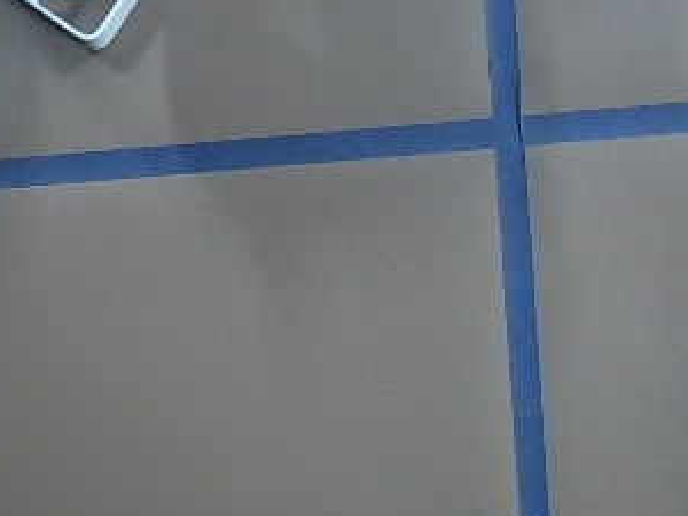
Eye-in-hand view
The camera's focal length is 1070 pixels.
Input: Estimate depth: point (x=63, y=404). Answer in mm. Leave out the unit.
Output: 351
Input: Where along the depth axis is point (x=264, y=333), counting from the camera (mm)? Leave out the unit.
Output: 355
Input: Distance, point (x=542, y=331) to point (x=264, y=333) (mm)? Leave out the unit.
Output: 92
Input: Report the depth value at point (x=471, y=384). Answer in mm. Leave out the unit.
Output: 358
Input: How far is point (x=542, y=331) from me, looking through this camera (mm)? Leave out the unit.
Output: 359
